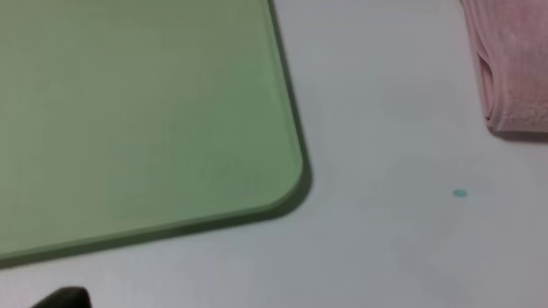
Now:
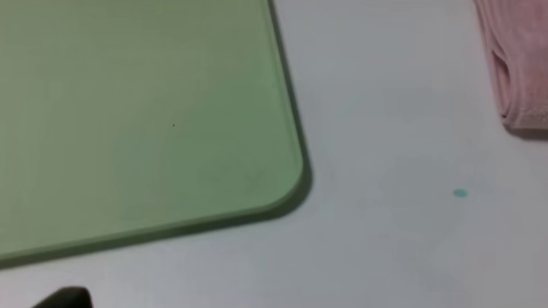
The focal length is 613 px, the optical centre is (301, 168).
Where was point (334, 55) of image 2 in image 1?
[325, 56]
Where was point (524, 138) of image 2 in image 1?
[507, 141]
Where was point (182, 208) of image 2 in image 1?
[178, 209]
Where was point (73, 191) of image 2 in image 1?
[70, 192]
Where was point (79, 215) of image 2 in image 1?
[77, 216]
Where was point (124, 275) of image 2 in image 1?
[122, 274]
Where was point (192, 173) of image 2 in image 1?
[187, 174]
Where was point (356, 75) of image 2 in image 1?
[347, 76]
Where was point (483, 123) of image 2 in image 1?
[471, 124]
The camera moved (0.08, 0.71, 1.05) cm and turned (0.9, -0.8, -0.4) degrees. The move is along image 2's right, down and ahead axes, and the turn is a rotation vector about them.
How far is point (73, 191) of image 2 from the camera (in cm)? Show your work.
Match in image 1: (70, 192)
Lens distortion: small
With the camera's turn undone = (70, 192) rotated by (-0.9, 0.8, 0.4) degrees = (79, 200)
Shift in y = 200 − 191 = 9 px, too small to triangulate
Depth ≈ 41.5 cm
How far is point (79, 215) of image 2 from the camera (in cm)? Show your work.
Match in image 1: (77, 216)
Lens distortion: small
With the camera's turn undone = (77, 216) rotated by (-0.9, 0.8, 0.4) degrees = (86, 224)
Shift in y = 224 − 215 = 9 px, too small to triangulate
Depth ≈ 40.5 cm
